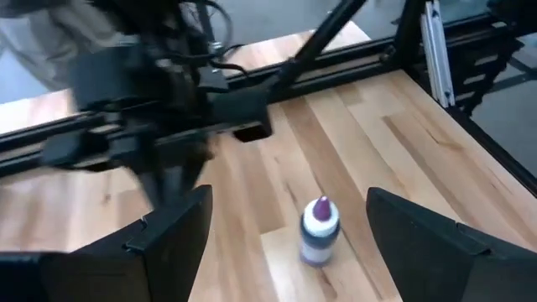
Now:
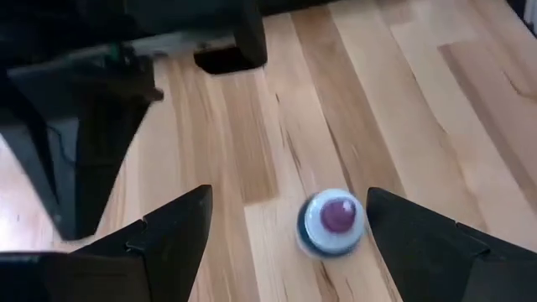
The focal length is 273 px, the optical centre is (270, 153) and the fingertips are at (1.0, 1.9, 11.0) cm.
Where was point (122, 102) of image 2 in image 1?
[199, 159]
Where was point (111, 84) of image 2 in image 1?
[195, 146]
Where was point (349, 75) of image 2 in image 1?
[324, 141]
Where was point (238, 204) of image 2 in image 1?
[256, 233]
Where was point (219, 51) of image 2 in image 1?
[248, 129]
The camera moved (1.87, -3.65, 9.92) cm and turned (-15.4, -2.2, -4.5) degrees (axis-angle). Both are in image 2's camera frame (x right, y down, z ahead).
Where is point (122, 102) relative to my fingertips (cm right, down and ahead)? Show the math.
Match in image 1: (199, 159)
Lens distortion: small
Corrected for the turn = (199, 159) rotated by (15.4, 2.2, 4.5) degrees = (211, 79)
Parallax in x = 211 - 122 = 89 px
Pixels from centre = 211 - 270 = -59 px
Depth = (focal length * move right - pixels from centre * move ahead) / parallax = (273 * 1.87 - (-59) * 9.92) / 89 = (510.51 - (-585.28)) / 89 = 1095.79 / 89 = 12.3 cm
Right of the camera = (x - centre x) * depth / focal length = (122 - 270) * 12.3 / 273 = -6.7 cm
Down from the camera = (y - centre y) * depth / focal length = (102 - 153) * 12.3 / 273 = -2.3 cm
From the fingertips = (right, down, depth) - fingertips = (-6.7, -2.3, 12.3) - (1.0, 1.9, 11.0) = (-7.7, -4.2, 1.3) cm
If I closed now, would that point be between the fingertips? no
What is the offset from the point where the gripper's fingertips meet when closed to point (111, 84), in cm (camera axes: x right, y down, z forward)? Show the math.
Match in image 1: (195, 146)
Lens distortion: small
Corrected for the turn = (195, 146) rotated by (15.4, 2.2, 4.5) degrees = (207, 65)
Parallax in x = 207 - 111 = 96 px
Pixels from centre = 207 - 270 = -63 px
Depth = (focal length * move right - pixels from centre * move ahead) / parallax = (273 * 1.87 - (-63) * 9.92) / 96 = (510.51 - (-624.96)) / 96 = 1135.47 / 96 = 11.8 cm
Right of the camera = (x - centre x) * depth / focal length = (111 - 270) * 11.8 / 273 = -6.9 cm
Down from the camera = (y - centre y) * depth / focal length = (84 - 153) * 11.8 / 273 = -3.0 cm
From the fingertips = (right, down, depth) - fingertips = (-6.9, -3.0, 11.8) - (1.0, 1.9, 11.0) = (-7.9, -4.9, 0.8) cm
If I closed now, would that point be between the fingertips? no
